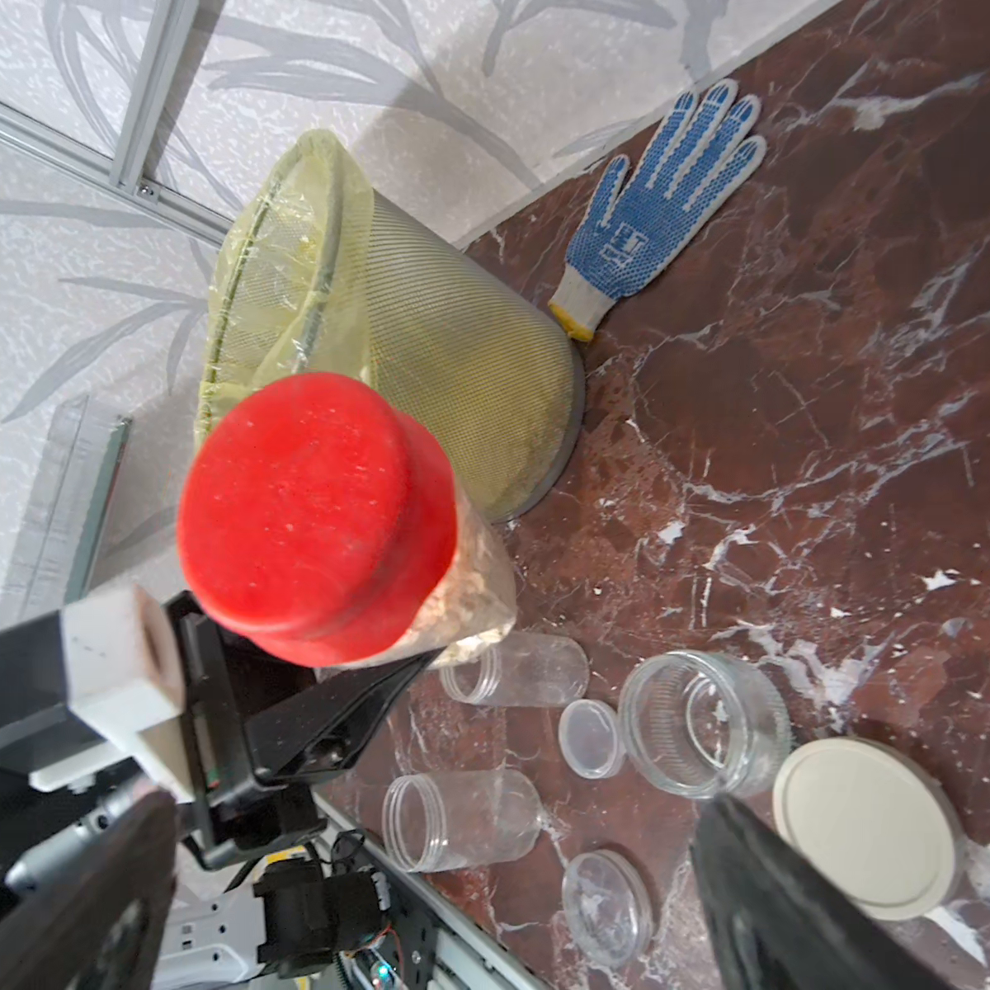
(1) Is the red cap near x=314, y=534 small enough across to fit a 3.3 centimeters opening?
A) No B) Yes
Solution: A) No
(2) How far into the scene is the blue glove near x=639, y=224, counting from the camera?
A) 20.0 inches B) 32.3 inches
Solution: A) 20.0 inches
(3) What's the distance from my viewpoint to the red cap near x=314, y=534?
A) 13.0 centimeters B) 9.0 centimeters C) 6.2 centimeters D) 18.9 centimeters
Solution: A) 13.0 centimeters
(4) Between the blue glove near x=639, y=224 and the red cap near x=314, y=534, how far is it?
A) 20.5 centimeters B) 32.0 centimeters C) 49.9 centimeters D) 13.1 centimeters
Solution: C) 49.9 centimeters
